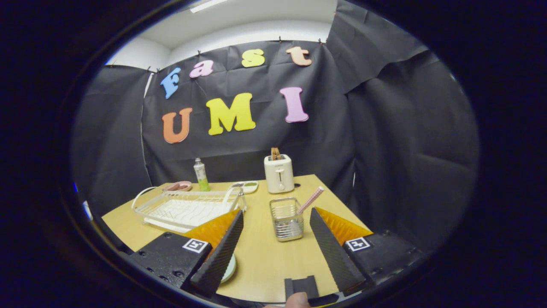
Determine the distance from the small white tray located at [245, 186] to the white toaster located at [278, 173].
~230 millimetres

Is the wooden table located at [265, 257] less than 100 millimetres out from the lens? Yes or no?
no

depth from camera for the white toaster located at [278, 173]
~587 millimetres

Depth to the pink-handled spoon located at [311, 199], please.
~258 millimetres

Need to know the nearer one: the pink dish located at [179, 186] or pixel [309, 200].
pixel [309, 200]

